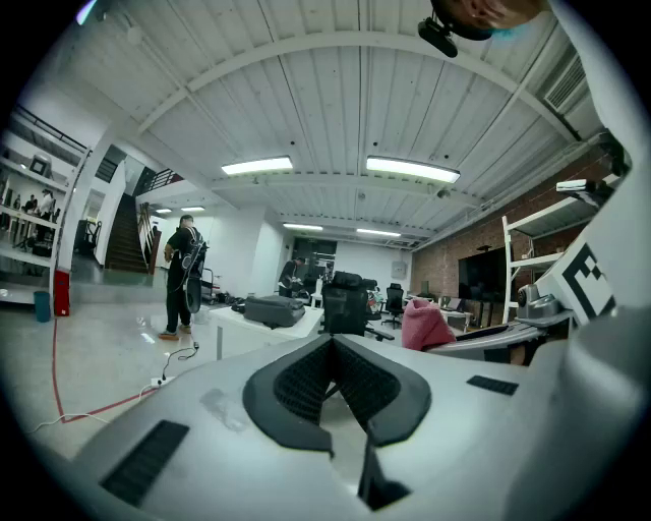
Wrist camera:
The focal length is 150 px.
- Which of the two, pixel [427, 340] or pixel [287, 162], is further from the camera? Format: JSON
- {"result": "pixel [287, 162]"}
- Please report the distance between the lens and pixel [320, 207]. (Unit: cm) Format: JSON
- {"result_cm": 399}
- closer one? pixel [317, 218] / pixel [415, 316]
Format: JSON
- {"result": "pixel [415, 316]"}
- Depth reading at pixel [215, 289]? (Unit: cm) Format: JSON
- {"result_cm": 331}
- Report the depth value at pixel [328, 278]. (Unit: cm) Format: JSON
- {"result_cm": 271}
